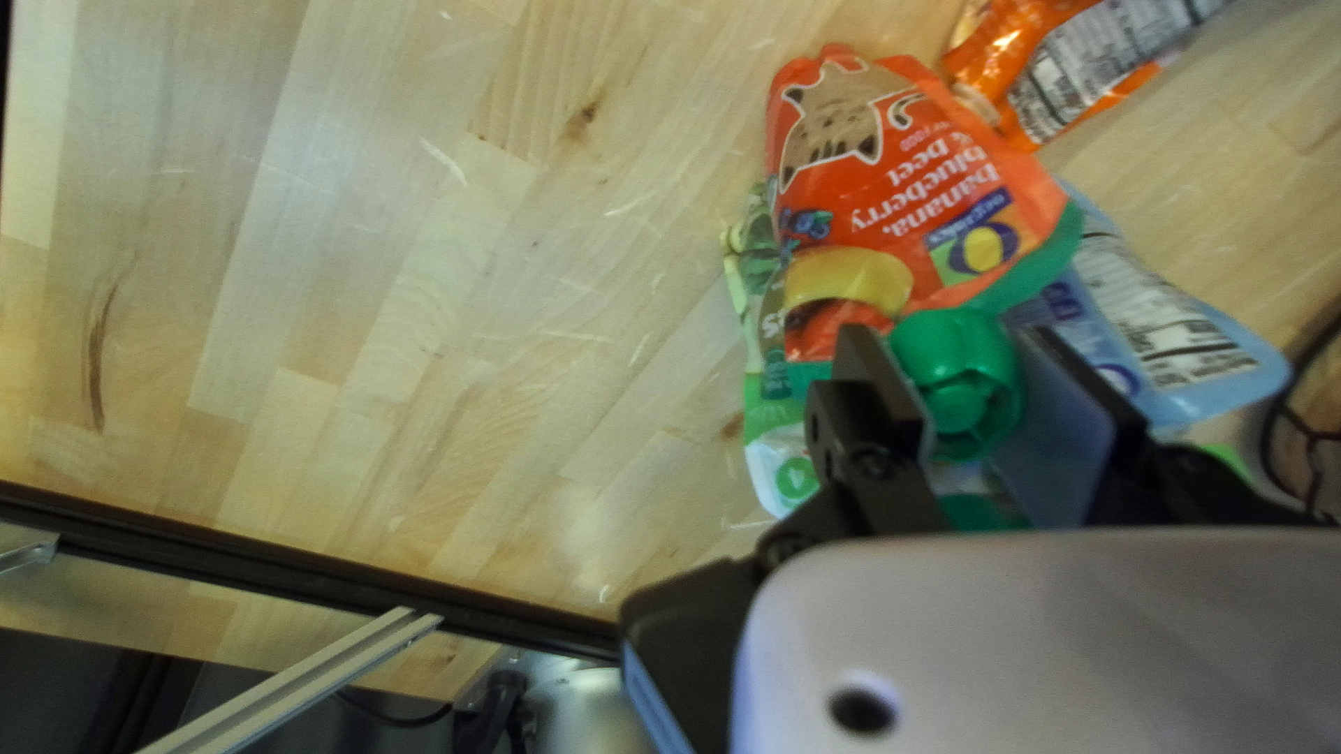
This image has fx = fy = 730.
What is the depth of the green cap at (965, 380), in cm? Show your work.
Physical size ≈ 3.0 cm
Opposite edges: (938, 310), (991, 446)
Apparent size = √((991 - 938)² + (446 - 310)²) = 146 px
Distance from the camera = focal length · physical size / apparent size = 730 · 3.0 / 146 = 15.0 cm
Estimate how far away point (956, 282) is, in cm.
18.3
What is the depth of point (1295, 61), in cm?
25.8
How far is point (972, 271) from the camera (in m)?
0.181
